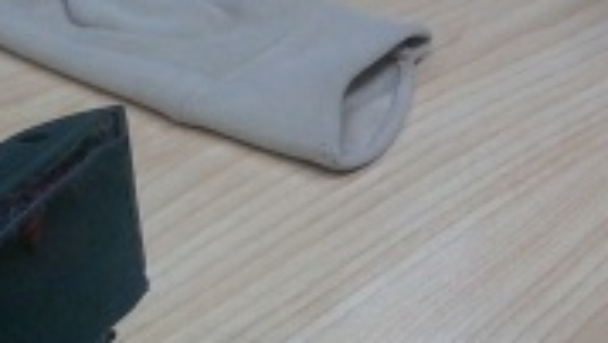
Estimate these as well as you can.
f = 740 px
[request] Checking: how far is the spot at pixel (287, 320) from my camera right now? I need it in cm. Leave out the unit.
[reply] 18
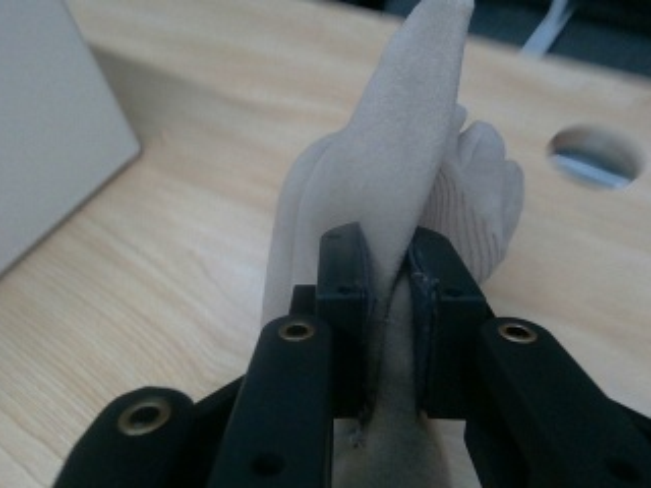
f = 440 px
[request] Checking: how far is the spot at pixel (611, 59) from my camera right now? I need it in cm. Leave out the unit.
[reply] 134
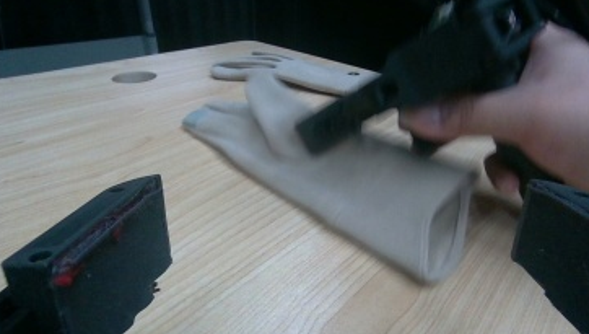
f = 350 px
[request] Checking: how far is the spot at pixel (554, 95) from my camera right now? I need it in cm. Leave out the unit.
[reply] 15
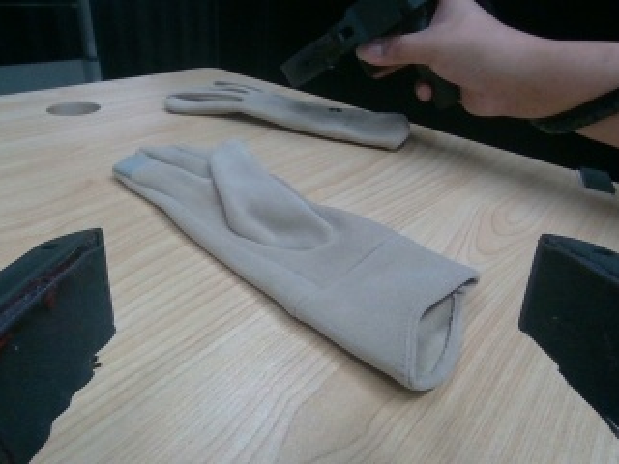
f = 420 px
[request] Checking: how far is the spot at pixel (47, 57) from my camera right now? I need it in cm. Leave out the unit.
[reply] 136
